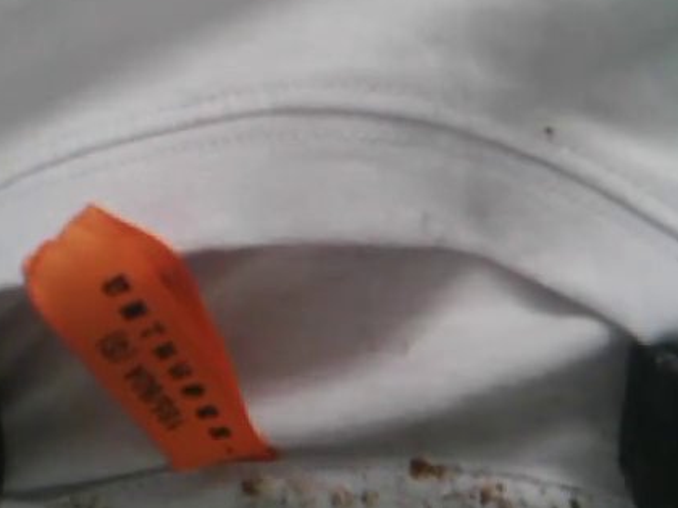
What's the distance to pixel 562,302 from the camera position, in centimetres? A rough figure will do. 12 cm
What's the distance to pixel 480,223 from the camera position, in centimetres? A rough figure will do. 11 cm
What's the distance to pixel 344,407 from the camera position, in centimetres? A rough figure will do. 12 cm
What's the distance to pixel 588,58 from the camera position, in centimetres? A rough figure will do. 11 cm
